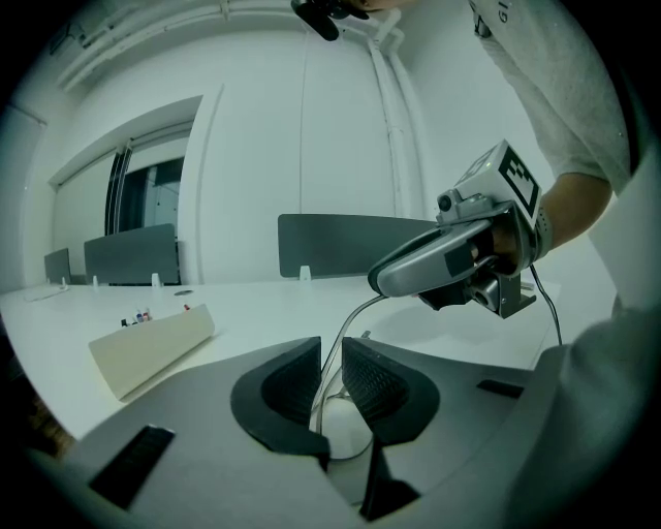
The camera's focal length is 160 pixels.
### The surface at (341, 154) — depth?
72 centimetres

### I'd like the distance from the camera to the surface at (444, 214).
15 centimetres

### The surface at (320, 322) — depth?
27 centimetres

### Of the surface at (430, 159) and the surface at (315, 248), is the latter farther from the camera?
No

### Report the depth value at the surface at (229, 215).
61 centimetres

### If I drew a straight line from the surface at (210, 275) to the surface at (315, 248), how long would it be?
50 centimetres

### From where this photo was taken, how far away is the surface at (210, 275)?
60 centimetres

